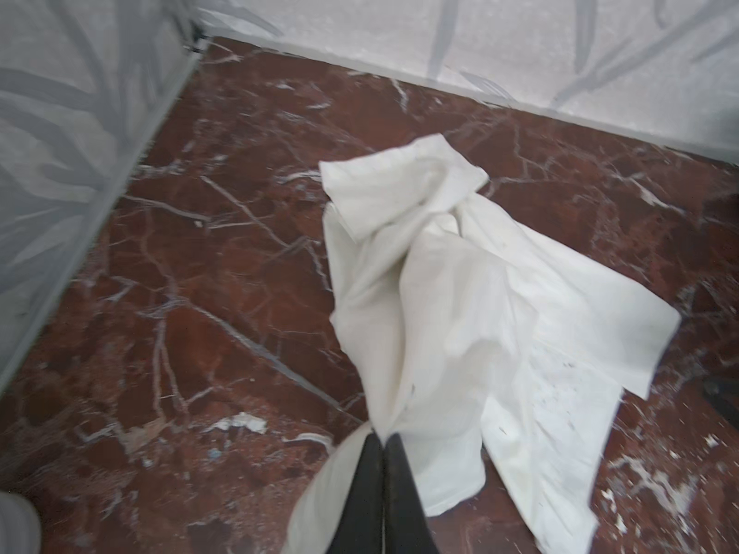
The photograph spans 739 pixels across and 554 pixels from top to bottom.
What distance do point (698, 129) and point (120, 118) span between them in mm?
867

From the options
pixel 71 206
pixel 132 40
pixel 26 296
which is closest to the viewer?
pixel 26 296

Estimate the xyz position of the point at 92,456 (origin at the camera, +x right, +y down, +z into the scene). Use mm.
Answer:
(-243, 148, 285)

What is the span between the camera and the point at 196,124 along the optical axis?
417 mm

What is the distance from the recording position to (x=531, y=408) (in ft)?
1.03

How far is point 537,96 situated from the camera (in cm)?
48.6

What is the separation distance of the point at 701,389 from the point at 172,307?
589mm

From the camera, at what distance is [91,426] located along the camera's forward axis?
0.29 m

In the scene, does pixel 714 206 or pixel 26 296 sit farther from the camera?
pixel 714 206

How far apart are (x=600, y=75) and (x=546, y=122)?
0.09 m

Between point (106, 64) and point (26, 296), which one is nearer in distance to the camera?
point (26, 296)

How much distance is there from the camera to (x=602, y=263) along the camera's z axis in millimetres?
383

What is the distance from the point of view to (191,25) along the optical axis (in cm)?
49.0

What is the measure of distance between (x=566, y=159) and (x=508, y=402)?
1.123ft

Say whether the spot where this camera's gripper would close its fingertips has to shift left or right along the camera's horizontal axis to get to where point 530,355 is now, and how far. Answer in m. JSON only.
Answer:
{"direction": "right", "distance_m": 0.173}

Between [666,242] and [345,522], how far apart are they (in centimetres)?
53.5

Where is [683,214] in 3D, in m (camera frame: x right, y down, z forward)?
(0.445, -0.082, 0.419)

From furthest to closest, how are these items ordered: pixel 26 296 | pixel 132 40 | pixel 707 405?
pixel 132 40, pixel 26 296, pixel 707 405

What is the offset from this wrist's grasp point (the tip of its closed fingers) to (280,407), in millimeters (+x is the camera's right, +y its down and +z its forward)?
(-89, 68, 212)

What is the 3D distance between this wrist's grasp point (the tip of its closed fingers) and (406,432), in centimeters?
1.8

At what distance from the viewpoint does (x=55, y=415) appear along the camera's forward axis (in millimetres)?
295

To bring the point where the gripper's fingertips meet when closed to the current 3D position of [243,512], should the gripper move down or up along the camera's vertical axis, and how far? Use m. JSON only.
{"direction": "down", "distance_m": 0.142}

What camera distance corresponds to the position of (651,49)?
40.0 centimetres

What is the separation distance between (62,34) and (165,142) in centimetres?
12.9

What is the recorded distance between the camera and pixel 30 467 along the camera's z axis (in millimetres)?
280

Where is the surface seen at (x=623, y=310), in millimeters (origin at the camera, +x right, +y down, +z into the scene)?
(304, 38, 358)
